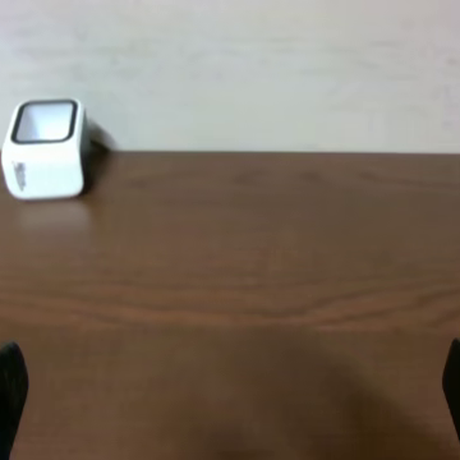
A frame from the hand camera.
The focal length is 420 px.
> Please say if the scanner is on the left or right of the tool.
left
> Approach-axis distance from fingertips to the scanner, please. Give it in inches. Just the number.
14.8
